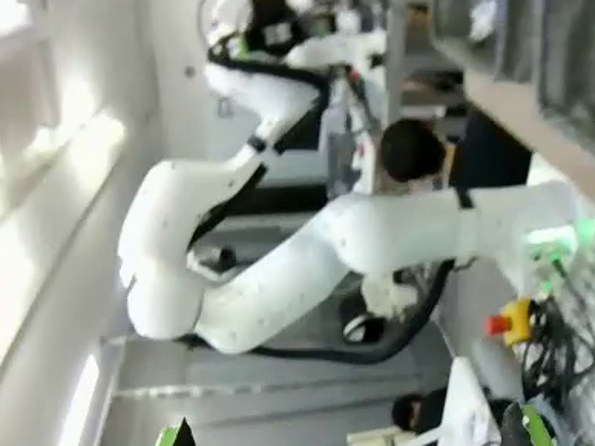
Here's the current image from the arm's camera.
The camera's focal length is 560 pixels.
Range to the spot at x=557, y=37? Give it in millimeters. 481 mm
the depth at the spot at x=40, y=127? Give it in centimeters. 295.1 cm
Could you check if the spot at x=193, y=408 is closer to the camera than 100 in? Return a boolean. False
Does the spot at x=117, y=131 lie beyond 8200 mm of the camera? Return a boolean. False
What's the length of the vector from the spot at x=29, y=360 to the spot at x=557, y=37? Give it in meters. 2.909 m
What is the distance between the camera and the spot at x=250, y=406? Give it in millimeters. 3561 mm
